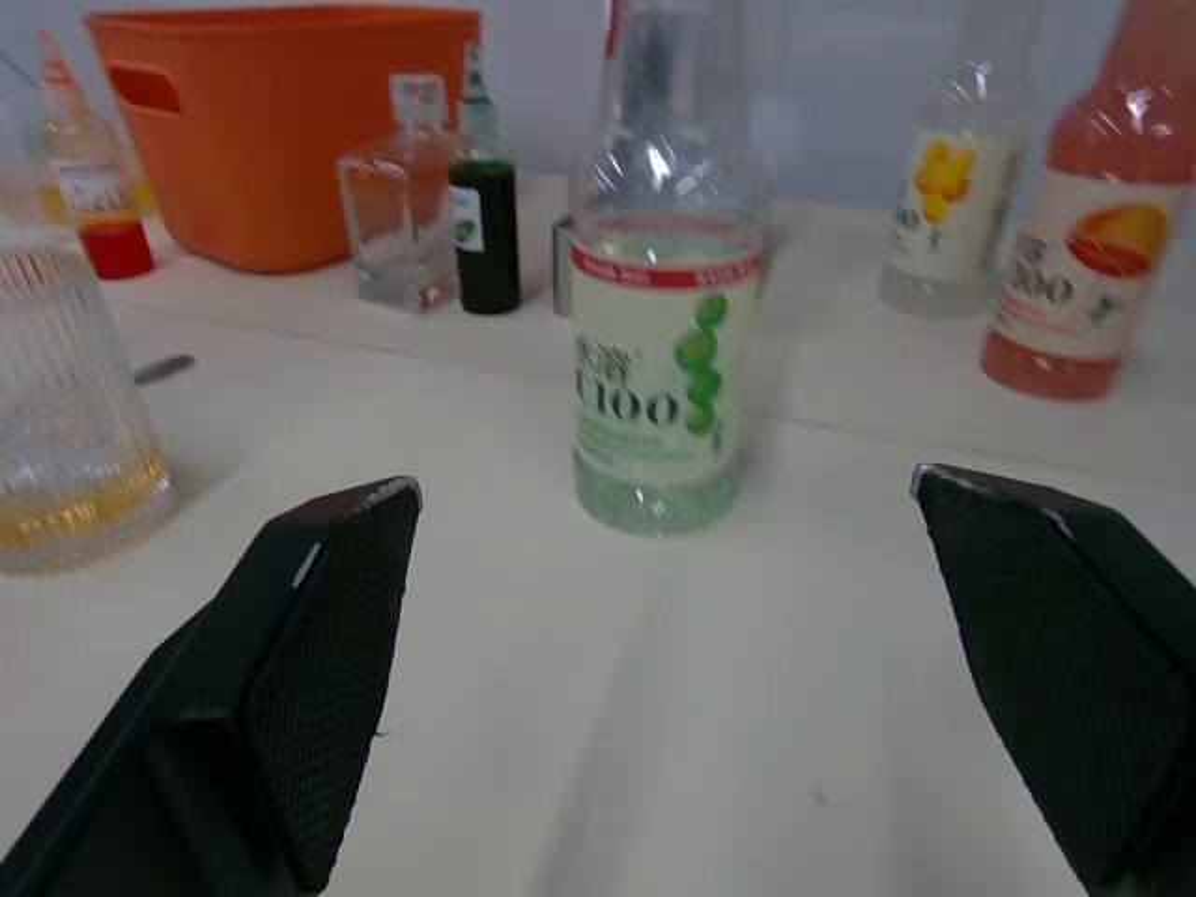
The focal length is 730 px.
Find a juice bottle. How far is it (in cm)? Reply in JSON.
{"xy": [666, 355], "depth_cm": 23.6}
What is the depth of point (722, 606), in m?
0.24
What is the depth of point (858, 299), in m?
0.47
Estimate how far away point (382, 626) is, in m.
0.09
